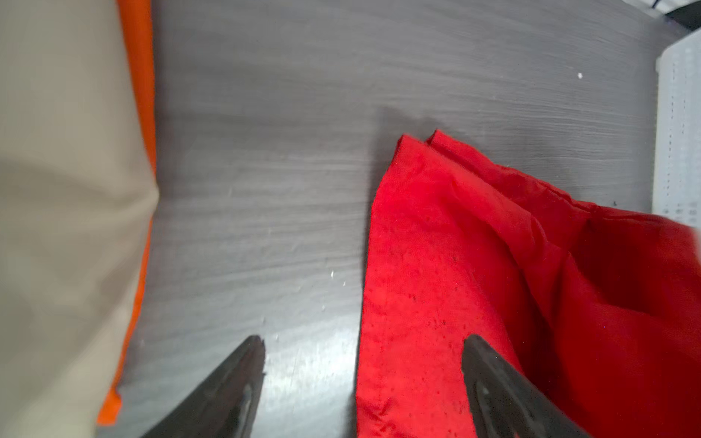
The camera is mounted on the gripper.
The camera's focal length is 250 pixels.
viewer distance to the orange shorts @ [140, 72] (centimeters) = 12.6
viewer distance to pixel [368, 25] (centimeters) = 18.6
viewer distance to pixel [516, 213] (centimeters) = 21.7
viewer distance to the red shorts @ [497, 265] (centimeters) = 24.1
